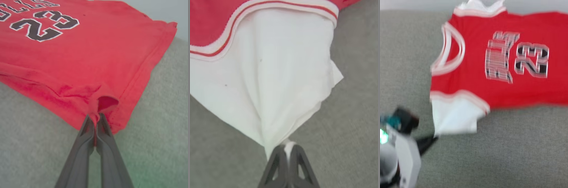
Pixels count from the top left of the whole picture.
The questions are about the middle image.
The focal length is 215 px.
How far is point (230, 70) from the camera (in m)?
0.17
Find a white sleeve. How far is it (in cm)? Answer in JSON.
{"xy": [266, 78], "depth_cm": 16.2}
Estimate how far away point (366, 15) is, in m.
0.25
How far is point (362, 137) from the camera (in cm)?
21.1
